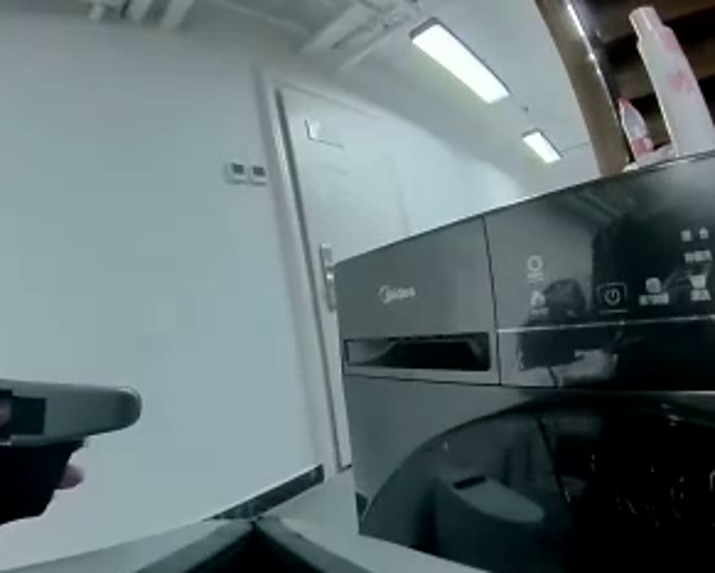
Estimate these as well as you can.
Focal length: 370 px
Is the surface at x=197, y=82 nearer the camera than the surface at x=97, y=35, or is it the reverse?

the surface at x=97, y=35

Is the surface at x=278, y=483 farther from the camera than the surface at x=28, y=227?

yes

depth from camera for the surface at x=178, y=30

143.6 cm

Depth to the surface at x=40, y=30, please.

96.2 cm

